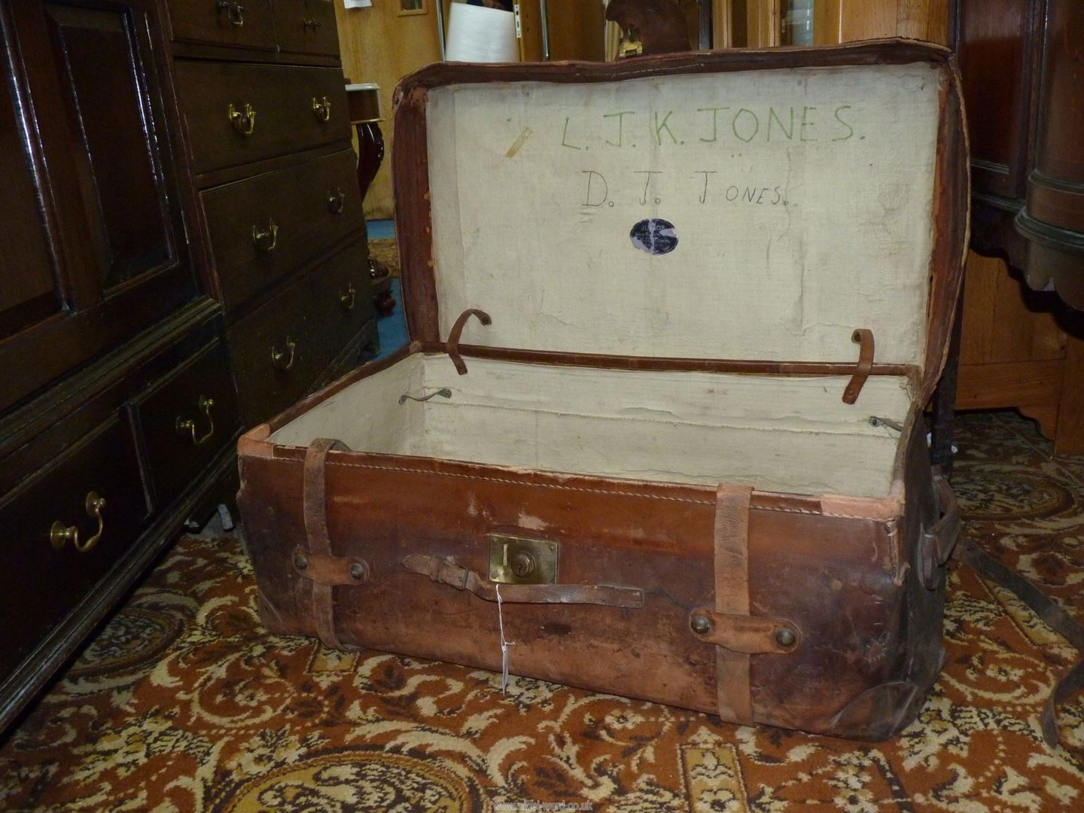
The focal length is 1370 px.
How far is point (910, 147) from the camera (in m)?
1.48
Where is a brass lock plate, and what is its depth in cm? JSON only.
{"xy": [522, 559], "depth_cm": 131.8}
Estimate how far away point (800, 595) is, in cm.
123.7
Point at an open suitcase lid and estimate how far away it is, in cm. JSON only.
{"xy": [689, 205], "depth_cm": 160.8}
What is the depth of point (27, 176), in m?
1.30
